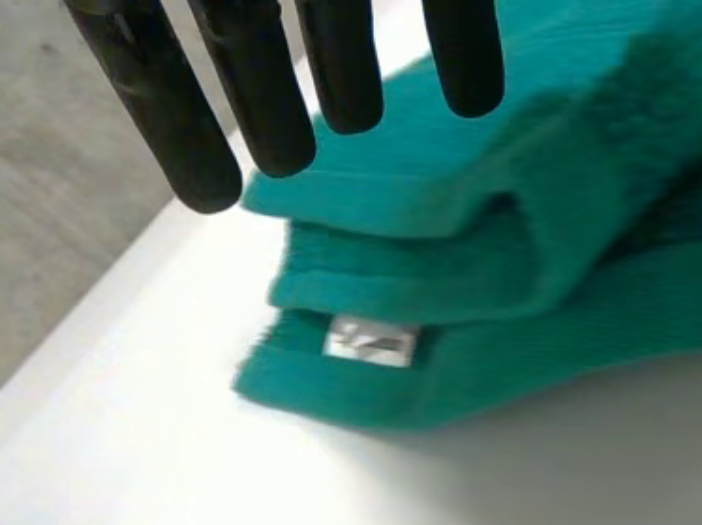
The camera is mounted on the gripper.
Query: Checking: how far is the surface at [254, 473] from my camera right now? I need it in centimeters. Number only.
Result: 23.5
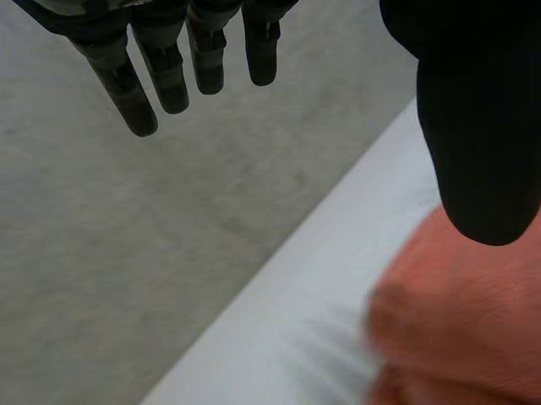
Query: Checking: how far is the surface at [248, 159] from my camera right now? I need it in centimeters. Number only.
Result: 69.8
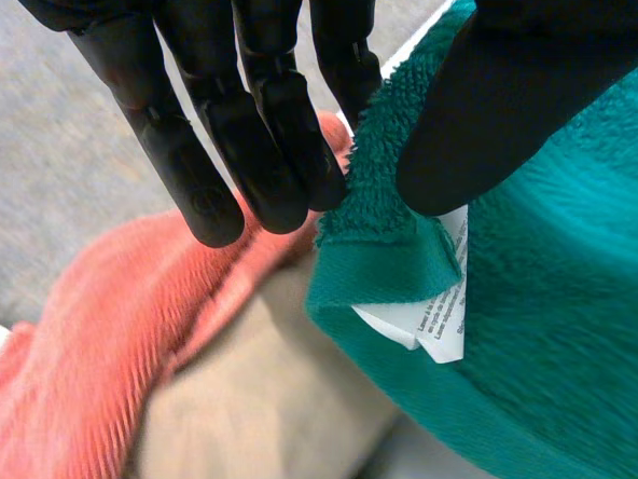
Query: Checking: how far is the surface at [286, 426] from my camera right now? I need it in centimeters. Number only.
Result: 13.9
